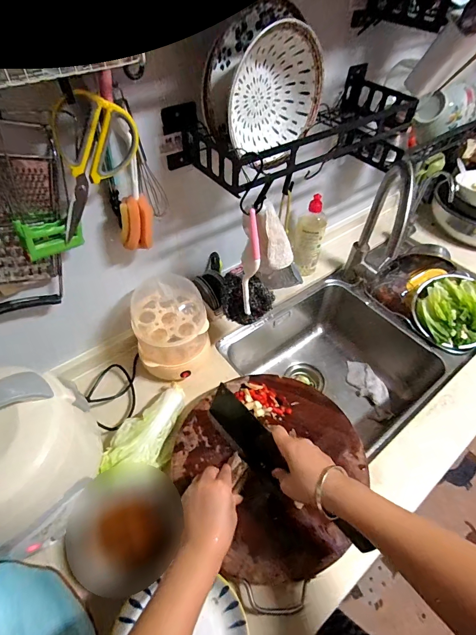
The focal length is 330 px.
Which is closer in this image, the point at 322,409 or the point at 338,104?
the point at 322,409

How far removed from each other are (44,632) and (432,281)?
97.8 cm

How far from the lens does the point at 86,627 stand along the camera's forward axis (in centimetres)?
41.7

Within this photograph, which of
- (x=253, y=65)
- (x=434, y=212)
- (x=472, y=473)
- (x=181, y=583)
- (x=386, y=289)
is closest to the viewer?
(x=181, y=583)

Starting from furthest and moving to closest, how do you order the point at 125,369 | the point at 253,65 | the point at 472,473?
1. the point at 472,473
2. the point at 125,369
3. the point at 253,65

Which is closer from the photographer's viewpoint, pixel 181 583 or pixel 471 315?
pixel 181 583

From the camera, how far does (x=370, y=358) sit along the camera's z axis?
951mm

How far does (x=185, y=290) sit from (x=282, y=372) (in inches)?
18.32

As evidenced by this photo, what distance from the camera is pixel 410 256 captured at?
100.4 centimetres

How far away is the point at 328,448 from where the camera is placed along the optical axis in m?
0.57

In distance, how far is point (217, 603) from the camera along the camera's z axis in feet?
1.52

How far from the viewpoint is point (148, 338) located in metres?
0.62

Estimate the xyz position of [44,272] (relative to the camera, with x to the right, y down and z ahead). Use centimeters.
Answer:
(-29.7, -6.8, 51.3)

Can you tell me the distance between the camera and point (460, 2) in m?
0.55

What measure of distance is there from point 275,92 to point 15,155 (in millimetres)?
373

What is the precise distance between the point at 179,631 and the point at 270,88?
0.68 metres

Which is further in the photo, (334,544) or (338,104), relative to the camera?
(338,104)

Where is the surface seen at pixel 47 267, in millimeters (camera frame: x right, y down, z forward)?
(-289, -76, 508)

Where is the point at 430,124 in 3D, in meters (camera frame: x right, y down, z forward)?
(0.446, -0.447, 0.776)

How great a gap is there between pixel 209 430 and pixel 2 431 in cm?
30.2

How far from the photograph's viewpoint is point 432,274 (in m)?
0.91

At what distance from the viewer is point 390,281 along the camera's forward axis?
3.154ft

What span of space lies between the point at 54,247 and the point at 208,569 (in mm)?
452
